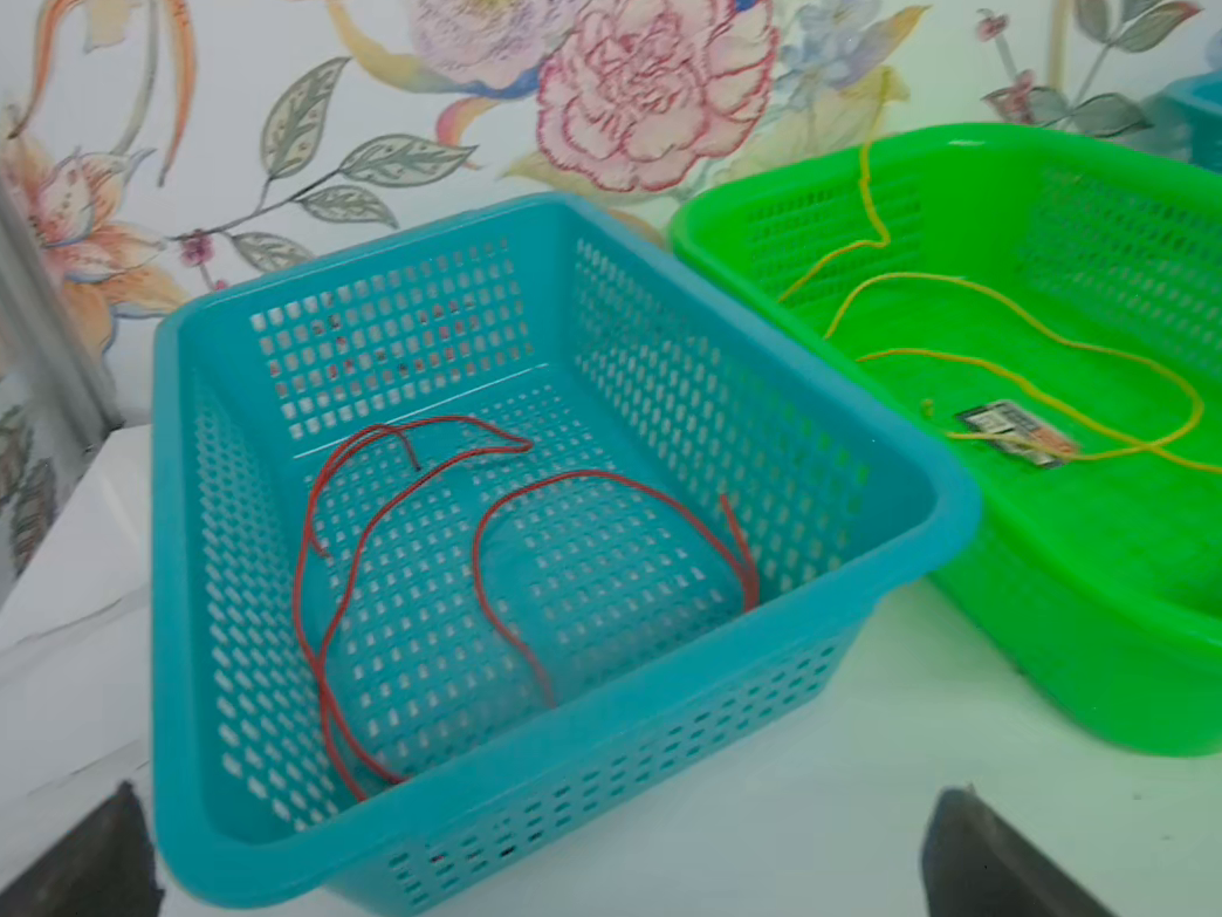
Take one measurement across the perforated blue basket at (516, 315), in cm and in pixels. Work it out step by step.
True span: about 25.7 cm
Edge pixels: (155, 690), (793, 344)
Apparent span = sqrt((793 - 155)^2 + (690 - 344)^2) = 726 px
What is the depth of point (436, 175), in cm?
53.2
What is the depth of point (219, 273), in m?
0.560
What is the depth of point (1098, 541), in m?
0.351
